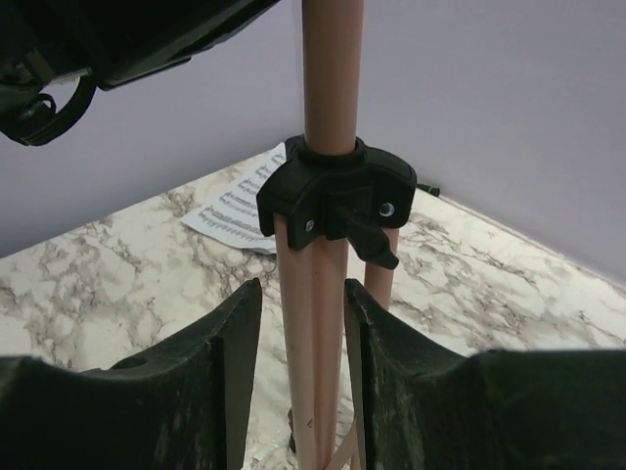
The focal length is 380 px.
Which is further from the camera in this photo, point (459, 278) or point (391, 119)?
point (391, 119)

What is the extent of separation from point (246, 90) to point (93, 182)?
34.9 cm

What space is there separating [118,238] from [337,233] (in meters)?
0.581

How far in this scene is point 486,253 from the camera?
57.5cm

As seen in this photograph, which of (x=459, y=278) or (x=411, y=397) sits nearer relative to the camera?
(x=411, y=397)

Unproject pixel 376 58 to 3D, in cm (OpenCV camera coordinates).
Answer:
(10.9, -32.4, 69.0)

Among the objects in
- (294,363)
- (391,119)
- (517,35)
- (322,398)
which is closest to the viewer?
(294,363)

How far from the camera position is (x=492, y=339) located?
0.458 m

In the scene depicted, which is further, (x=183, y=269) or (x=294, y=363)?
(x=183, y=269)

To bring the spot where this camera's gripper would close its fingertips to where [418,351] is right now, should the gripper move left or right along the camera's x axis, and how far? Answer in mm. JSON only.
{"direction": "right", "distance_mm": 27}

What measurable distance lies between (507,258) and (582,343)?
0.154 meters

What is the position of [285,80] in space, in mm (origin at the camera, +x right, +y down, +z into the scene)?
(-69, -349, 849)

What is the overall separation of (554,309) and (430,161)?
324mm

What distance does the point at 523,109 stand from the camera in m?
0.534

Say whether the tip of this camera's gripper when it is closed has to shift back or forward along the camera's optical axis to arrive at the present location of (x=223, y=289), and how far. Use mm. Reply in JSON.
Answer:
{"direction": "forward", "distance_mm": 386}

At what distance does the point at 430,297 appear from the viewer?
0.513 meters

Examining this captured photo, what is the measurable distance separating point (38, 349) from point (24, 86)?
0.419 m

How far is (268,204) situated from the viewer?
0.137 metres

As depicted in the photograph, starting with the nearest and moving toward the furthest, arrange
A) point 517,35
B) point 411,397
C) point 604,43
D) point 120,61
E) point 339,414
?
point 411,397
point 120,61
point 339,414
point 604,43
point 517,35

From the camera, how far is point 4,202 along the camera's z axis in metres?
0.603

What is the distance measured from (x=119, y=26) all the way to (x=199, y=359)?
9.4 centimetres

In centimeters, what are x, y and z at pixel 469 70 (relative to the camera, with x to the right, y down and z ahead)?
(22.9, -25.0, 57.0)

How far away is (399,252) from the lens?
0.583 metres

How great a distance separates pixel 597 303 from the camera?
495mm

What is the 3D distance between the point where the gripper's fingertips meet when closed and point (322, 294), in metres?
0.036

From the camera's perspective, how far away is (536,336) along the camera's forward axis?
0.460 metres

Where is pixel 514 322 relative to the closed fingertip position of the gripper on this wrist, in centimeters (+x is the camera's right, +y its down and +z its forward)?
(25.5, 8.7, 32.7)
